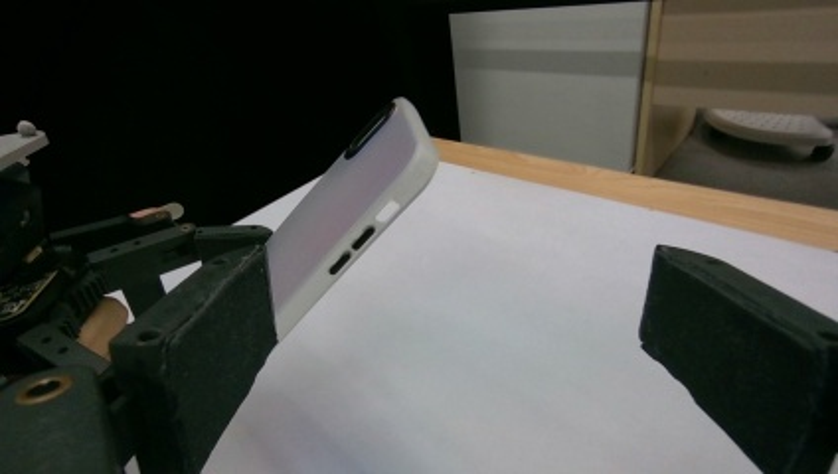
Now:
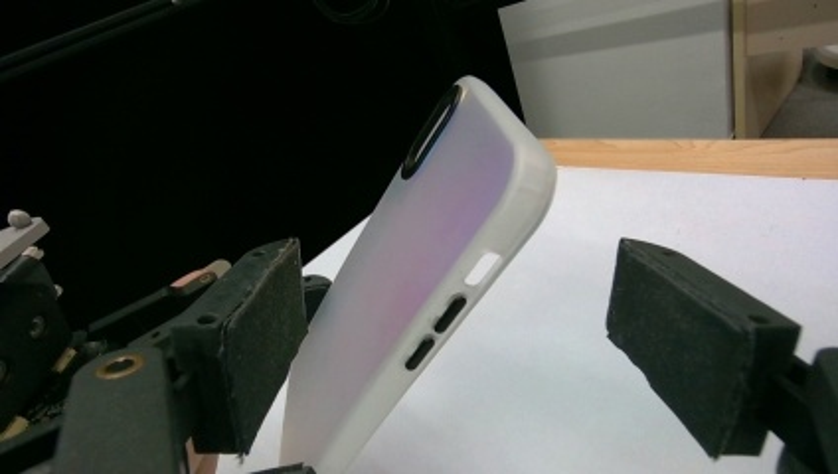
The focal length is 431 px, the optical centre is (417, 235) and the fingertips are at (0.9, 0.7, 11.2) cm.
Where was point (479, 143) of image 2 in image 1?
[397, 141]
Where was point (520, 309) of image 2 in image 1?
[422, 283]
